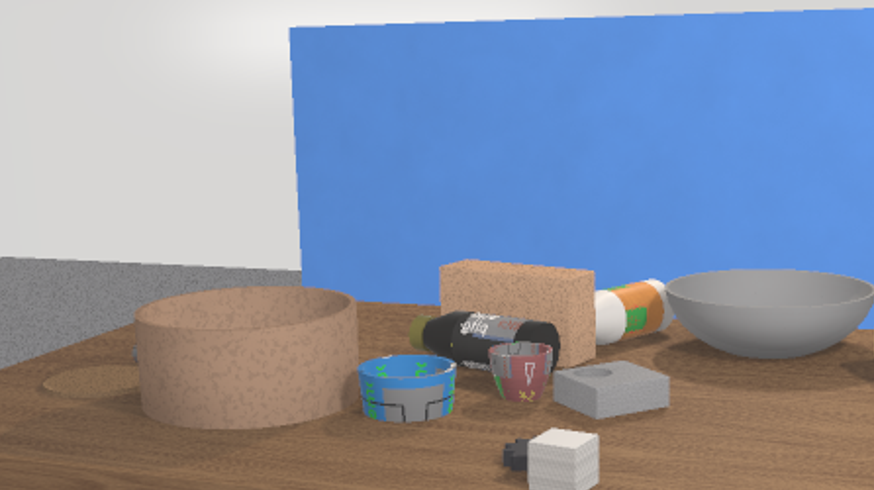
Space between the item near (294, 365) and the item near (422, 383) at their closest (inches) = 0.4
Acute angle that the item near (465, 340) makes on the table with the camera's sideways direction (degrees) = 39
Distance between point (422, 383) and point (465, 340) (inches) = 5.3
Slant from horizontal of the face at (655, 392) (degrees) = 90
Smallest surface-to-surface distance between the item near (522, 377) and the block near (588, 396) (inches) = 0.2
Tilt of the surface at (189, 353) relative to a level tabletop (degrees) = 90
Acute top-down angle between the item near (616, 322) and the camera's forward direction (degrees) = 49
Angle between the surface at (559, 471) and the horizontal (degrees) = 90
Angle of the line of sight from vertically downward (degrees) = 81
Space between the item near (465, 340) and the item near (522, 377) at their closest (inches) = 0.4
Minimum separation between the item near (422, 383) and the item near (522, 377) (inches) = 1.2
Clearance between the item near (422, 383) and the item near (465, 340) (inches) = 2.7
